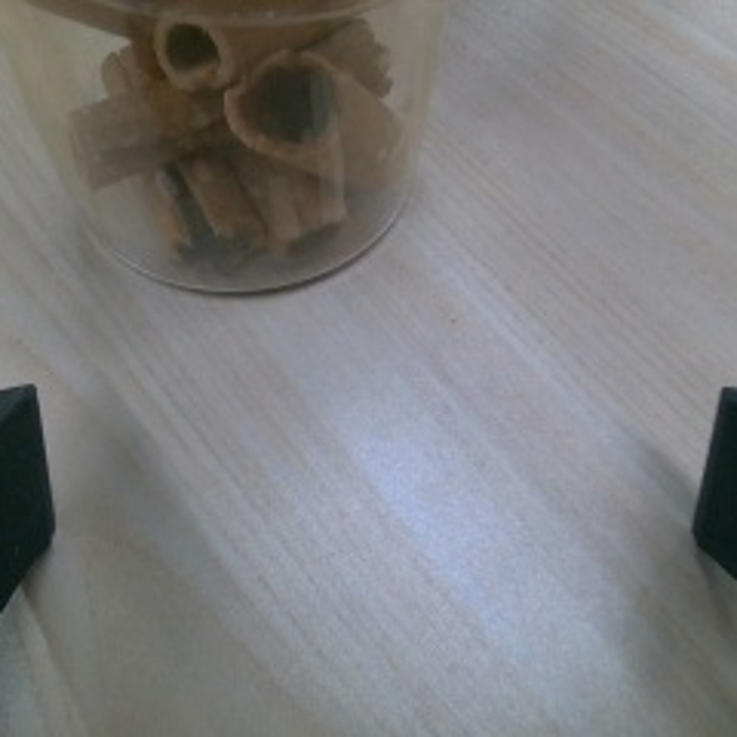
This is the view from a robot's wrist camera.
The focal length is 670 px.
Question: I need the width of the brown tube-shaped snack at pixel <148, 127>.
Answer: Approximately 0.011 m

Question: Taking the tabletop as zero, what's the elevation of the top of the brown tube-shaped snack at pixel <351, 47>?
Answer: Approximately 0.041 m

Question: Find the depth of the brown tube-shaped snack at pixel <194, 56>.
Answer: Approximately 0.083 m

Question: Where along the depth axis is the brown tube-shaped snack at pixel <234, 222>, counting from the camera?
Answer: Approximately 0.101 m

